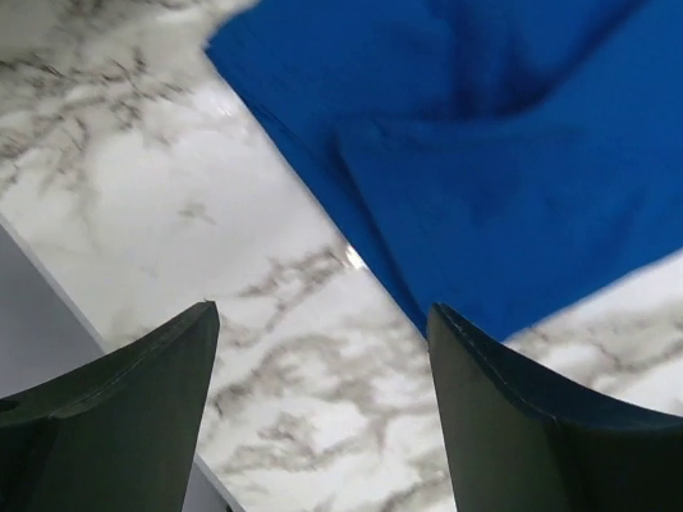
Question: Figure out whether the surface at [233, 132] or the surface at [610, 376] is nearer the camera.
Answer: The surface at [233, 132] is closer to the camera.

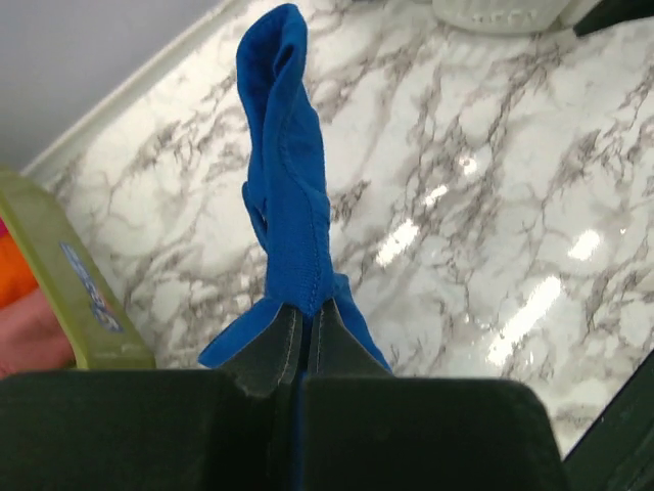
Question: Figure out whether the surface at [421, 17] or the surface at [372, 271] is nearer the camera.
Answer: The surface at [372, 271] is closer to the camera.

